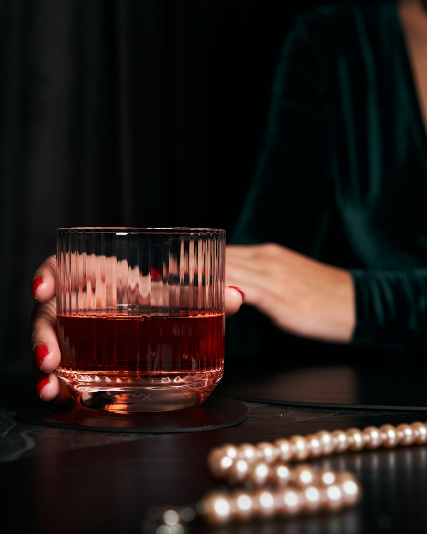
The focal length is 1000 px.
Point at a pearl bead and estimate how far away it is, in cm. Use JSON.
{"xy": [217, 509], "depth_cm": 36.9}
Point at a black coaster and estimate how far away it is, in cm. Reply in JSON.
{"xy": [141, 423], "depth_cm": 49.6}
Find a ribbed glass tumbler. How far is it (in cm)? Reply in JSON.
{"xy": [140, 317], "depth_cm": 50.1}
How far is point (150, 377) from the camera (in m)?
0.498
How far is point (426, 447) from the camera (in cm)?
46.3
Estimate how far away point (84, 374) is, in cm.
50.7
